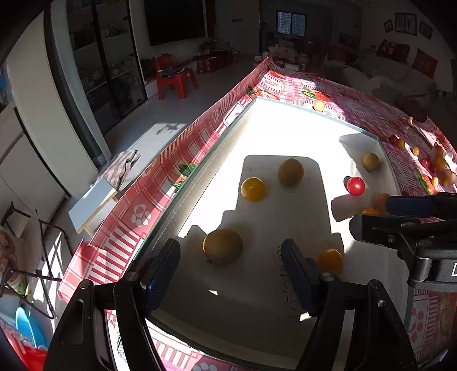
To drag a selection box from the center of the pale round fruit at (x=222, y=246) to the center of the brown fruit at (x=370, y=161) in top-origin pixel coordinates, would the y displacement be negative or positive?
Negative
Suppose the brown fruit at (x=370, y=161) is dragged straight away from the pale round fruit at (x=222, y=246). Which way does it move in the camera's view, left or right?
Right
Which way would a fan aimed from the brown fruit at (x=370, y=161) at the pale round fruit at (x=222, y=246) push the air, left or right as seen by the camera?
Left
